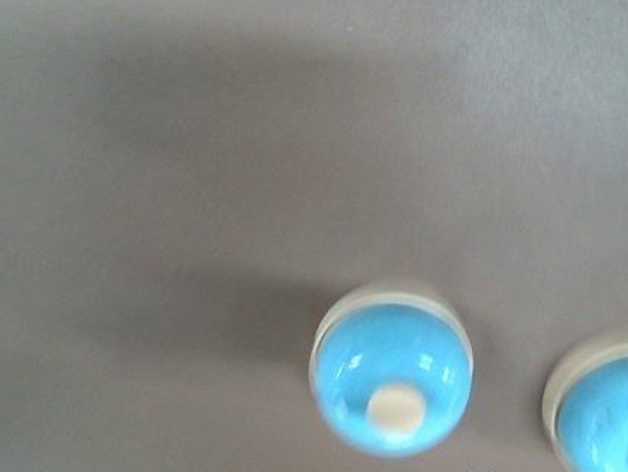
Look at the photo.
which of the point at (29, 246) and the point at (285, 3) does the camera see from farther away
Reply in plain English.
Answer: The point at (29, 246), I'd say.
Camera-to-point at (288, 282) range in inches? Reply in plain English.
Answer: It's about 9.1 inches away.
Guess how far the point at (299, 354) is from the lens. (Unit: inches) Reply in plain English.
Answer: About 9.4 inches.
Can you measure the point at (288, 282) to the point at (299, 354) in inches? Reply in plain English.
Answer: Around 1.3 inches, point to point.
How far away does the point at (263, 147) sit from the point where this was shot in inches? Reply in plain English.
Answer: Estimated at 8.6 inches.
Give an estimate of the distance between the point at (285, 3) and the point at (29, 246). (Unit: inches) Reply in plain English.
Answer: About 5.5 inches.
